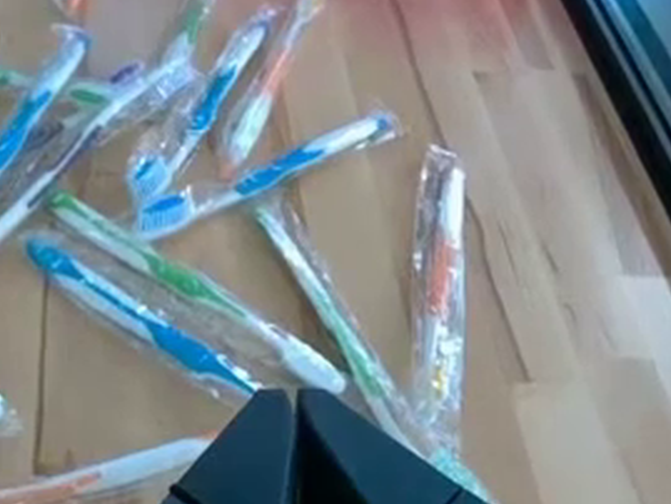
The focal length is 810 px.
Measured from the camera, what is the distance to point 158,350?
0.350m

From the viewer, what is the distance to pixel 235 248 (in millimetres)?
401

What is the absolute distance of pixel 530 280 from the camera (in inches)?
17.59

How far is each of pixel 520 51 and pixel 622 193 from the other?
128mm

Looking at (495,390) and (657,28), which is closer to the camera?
(495,390)

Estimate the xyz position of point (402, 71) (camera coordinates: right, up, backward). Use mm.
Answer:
(40, 114, -528)

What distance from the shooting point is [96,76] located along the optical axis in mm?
451

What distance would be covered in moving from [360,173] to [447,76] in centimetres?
11.9

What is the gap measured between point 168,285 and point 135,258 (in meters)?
0.021

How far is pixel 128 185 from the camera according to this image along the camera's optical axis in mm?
404

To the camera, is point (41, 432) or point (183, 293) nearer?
point (41, 432)

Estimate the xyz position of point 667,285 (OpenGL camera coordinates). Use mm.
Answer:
(181, -19, -474)

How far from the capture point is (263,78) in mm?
479

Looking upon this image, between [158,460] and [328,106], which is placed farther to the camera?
[328,106]

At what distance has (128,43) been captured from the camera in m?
0.475

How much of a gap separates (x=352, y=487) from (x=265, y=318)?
1.003 ft

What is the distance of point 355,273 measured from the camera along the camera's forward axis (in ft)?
1.361

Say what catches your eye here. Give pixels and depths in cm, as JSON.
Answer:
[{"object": "toothbrushes", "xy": [66, 160], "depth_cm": 39.1}]
